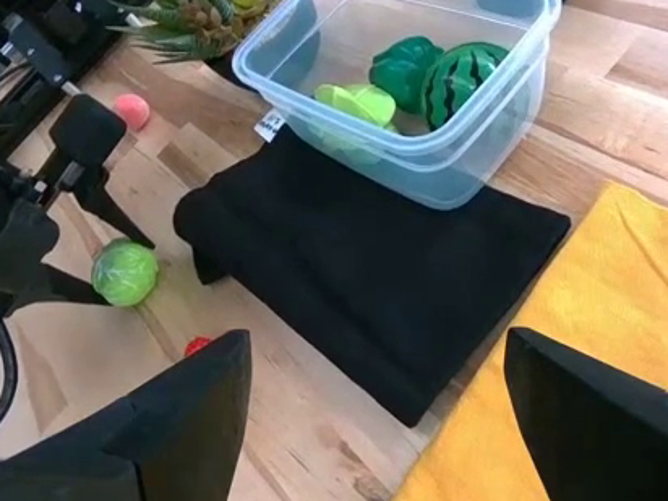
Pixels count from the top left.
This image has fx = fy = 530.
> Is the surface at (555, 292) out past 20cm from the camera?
yes
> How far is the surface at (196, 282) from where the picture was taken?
approx. 39.3cm
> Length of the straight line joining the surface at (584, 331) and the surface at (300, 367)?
approx. 16.3cm
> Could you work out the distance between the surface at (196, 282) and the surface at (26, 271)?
approx. 11.5cm
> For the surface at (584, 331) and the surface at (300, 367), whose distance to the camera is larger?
the surface at (300, 367)
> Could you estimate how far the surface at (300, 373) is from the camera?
approx. 32.3cm
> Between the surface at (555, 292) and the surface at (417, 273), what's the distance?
approx. 7.6cm
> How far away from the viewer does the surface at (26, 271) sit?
approx. 31.2cm
